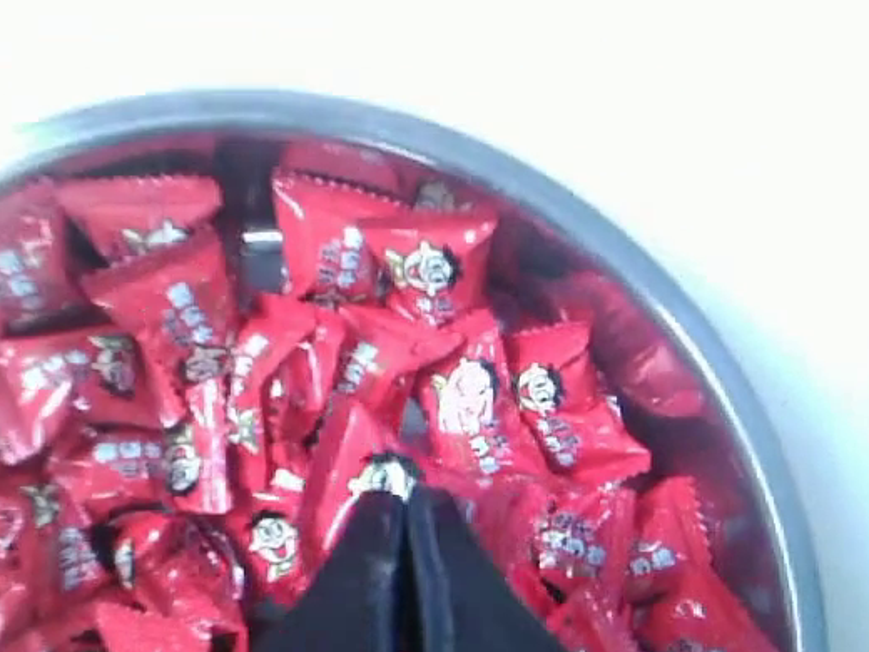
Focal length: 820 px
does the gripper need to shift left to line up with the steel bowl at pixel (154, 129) Yes
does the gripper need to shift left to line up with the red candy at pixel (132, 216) Yes
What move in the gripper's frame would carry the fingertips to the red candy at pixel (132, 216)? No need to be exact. 5 cm to the left / 4 cm up / 6 cm forward
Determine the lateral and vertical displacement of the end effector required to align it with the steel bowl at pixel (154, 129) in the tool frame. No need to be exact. 5 cm to the left / 5 cm up
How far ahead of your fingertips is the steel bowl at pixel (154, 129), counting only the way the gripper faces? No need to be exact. 6 cm
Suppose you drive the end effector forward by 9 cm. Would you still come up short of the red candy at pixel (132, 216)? No
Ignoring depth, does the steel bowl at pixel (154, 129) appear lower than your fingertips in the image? No
